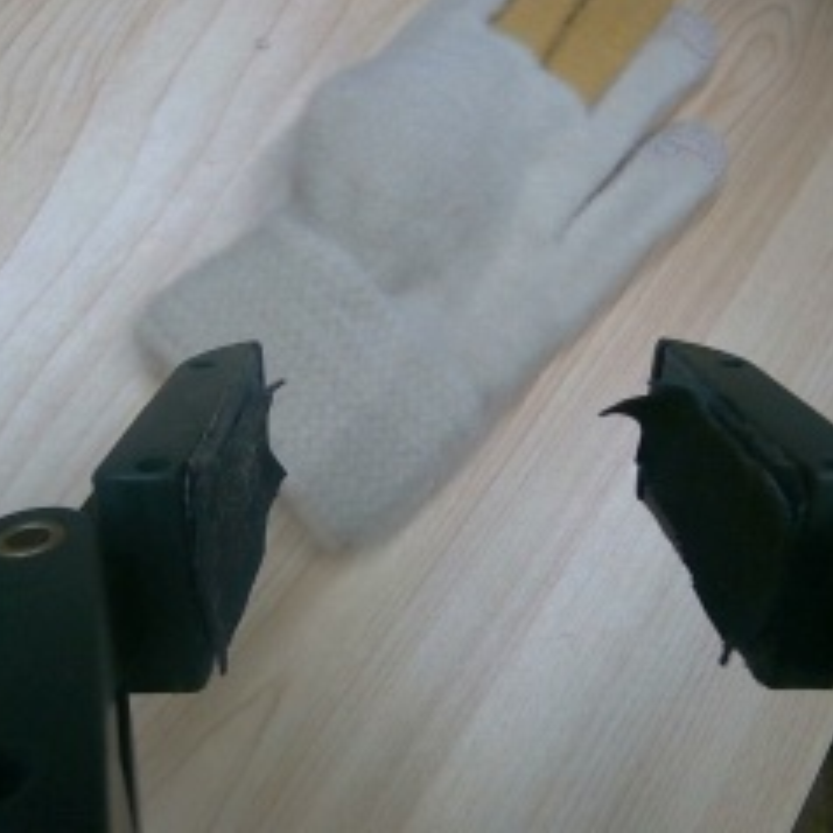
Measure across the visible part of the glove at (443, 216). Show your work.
Real span: about 9.0 cm
Edge pixels: (316, 98), (570, 333)
Span in the image = sqrt((570 - 316)^2 + (333 - 98)^2) = 346 px
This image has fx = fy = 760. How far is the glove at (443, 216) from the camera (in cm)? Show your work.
Depth = focal length * real span / span in the image = 760 * 9.0 / 346 = 19.8 cm
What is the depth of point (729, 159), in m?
0.232
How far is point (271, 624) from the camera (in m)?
0.179
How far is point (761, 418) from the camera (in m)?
0.085
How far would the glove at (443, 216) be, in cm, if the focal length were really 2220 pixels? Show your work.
Depth = focal length * real span / span in the image = 2220 * 9.0 / 346 = 57.7 cm
